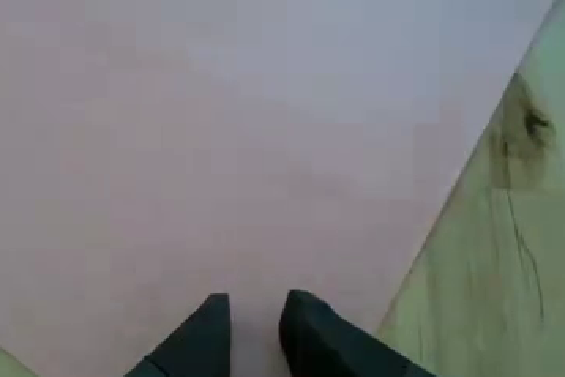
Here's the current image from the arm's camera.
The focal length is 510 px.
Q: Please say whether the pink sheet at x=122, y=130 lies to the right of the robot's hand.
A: no
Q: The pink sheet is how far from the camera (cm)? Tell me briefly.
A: Approximately 12 cm.
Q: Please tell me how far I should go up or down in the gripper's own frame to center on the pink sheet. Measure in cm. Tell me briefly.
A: You need 4 cm up.
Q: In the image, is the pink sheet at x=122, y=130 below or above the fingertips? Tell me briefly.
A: In the image, the pink sheet at x=122, y=130 is above the fingertips.
